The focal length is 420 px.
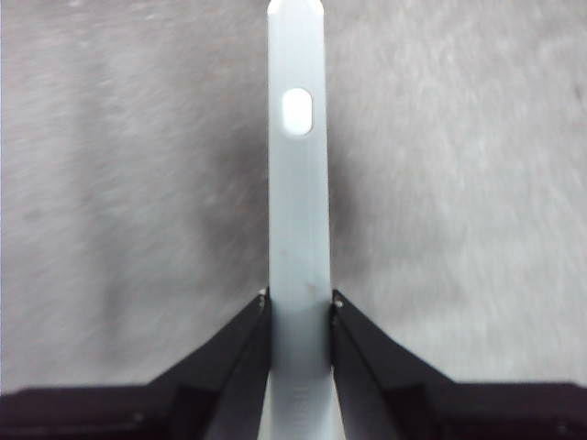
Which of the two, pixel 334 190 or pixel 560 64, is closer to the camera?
pixel 334 190

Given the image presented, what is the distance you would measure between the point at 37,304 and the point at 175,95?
0.142 metres

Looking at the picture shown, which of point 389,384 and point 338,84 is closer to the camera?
point 389,384

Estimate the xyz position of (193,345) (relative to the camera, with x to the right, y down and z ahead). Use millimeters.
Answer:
(-56, 66, 219)

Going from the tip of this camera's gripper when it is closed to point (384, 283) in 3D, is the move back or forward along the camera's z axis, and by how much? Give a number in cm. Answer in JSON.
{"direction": "forward", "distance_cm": 11.0}

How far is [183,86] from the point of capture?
26.2 cm

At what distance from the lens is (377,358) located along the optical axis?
0.088 m

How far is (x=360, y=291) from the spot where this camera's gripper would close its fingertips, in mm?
114

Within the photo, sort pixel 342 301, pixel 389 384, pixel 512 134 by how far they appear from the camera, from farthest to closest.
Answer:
pixel 512 134
pixel 342 301
pixel 389 384

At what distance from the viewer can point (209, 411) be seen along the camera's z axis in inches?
2.83

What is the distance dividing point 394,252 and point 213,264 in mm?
103

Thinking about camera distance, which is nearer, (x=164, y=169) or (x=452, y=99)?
(x=164, y=169)

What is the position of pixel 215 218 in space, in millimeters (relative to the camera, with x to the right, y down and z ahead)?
(-49, -1, 240)

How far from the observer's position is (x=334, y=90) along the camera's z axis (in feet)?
0.873

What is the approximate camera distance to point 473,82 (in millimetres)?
275

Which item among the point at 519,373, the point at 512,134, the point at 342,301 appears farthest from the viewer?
the point at 512,134

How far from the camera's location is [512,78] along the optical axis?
0.279 m

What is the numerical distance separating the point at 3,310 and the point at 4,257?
0.029 meters

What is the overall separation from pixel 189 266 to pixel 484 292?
0.167 metres

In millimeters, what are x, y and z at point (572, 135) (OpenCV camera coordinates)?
(176, -55, 270)

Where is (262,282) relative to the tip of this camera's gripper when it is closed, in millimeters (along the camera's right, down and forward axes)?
(-22, 5, 109)

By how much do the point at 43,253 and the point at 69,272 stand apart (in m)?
0.018

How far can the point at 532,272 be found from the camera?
24.3 cm

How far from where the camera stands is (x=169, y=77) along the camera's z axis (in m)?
0.263

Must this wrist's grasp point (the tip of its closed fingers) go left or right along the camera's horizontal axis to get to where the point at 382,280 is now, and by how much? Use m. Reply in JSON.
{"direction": "right", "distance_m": 0.045}

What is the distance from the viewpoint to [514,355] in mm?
229

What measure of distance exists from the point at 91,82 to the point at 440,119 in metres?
0.219
